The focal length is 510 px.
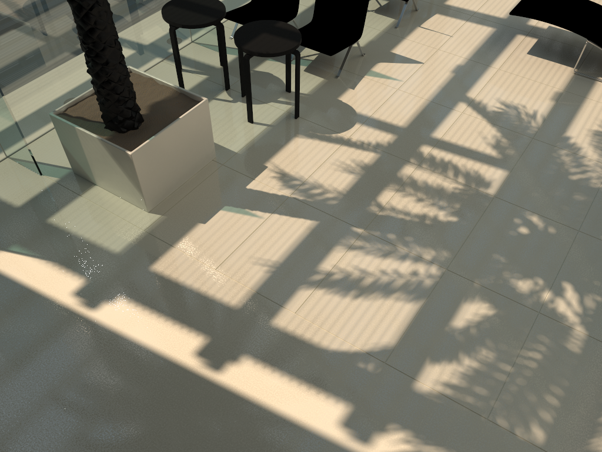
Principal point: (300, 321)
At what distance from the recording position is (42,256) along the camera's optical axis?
443 centimetres

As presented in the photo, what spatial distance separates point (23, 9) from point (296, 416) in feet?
14.5

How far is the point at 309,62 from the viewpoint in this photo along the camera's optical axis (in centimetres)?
636

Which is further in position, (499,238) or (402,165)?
(402,165)

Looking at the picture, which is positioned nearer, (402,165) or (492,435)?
(492,435)

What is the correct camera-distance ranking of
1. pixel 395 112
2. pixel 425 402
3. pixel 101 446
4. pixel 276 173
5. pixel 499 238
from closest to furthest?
1. pixel 101 446
2. pixel 425 402
3. pixel 499 238
4. pixel 276 173
5. pixel 395 112

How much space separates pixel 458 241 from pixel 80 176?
3692mm

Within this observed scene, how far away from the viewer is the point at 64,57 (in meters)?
5.20

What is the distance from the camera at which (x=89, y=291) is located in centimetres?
422

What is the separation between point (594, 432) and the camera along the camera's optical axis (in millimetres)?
3592

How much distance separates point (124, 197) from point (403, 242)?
263 centimetres

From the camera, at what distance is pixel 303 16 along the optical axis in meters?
7.06

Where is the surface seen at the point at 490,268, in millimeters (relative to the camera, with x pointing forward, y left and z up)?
(4457, -1644, 464)

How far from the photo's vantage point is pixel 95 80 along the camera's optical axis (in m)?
4.11

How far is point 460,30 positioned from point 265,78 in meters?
2.88

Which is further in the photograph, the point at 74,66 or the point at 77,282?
the point at 74,66

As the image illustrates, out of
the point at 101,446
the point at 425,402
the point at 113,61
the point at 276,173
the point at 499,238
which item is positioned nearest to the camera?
the point at 101,446

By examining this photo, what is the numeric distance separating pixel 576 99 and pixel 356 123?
2678mm

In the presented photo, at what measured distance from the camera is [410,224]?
4749 mm

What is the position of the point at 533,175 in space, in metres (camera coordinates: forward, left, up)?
(5.19, -2.35, 1.47)

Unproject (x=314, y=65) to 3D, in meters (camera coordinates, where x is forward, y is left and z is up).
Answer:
(6.32, -0.16, 3.15)

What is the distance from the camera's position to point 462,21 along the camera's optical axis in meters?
7.06

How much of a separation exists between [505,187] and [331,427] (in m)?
3.13
